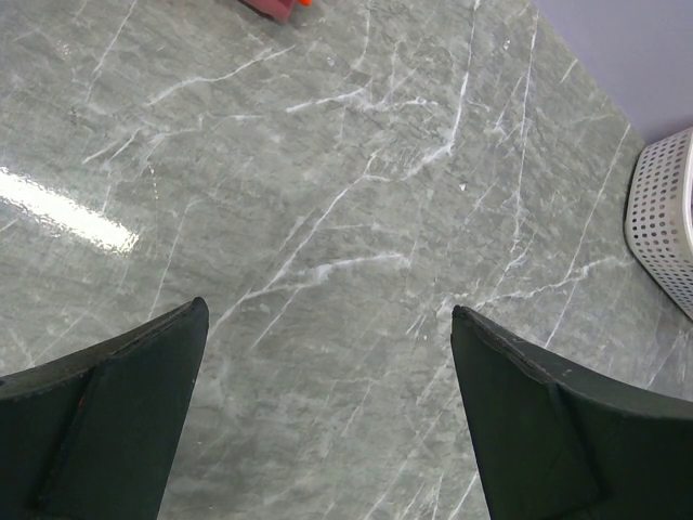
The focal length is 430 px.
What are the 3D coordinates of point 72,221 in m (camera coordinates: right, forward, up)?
(-0.164, 0.252, 0.025)

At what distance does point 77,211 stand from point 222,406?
15.5 centimetres

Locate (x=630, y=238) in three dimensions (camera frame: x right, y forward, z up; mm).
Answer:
(402, 590, 34)

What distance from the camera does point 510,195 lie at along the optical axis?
0.470 meters

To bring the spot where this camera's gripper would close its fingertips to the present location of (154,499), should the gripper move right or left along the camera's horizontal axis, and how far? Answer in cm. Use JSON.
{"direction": "left", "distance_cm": 4.5}

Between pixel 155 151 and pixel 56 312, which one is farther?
pixel 155 151

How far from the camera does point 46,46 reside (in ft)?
0.827

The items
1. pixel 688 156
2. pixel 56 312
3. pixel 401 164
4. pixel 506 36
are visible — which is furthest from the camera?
pixel 688 156

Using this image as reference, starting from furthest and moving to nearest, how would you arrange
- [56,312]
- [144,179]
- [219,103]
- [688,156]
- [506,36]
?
1. [688,156]
2. [506,36]
3. [219,103]
4. [144,179]
5. [56,312]

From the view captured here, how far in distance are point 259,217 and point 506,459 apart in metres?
0.251

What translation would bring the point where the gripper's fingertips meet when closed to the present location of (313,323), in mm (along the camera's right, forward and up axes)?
(-19, 182, -29)

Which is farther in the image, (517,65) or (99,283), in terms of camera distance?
(517,65)

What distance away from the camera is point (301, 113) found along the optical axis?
340mm

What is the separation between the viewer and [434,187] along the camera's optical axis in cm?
41.0

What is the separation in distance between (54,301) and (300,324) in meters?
0.159

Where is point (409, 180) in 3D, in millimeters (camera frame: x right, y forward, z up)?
(60, 394, 77)

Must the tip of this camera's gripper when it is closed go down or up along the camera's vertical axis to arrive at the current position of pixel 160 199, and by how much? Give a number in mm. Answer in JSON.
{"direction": "up", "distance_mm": 59}

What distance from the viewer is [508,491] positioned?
0.319ft

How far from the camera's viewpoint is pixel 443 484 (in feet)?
1.265

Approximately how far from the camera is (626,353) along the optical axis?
575 mm

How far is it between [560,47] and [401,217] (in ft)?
1.225

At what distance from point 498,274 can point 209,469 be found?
329mm

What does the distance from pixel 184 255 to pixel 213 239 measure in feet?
0.074

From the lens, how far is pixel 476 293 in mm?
429

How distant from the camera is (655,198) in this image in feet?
1.828

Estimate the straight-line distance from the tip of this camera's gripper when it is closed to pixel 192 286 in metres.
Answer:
0.167
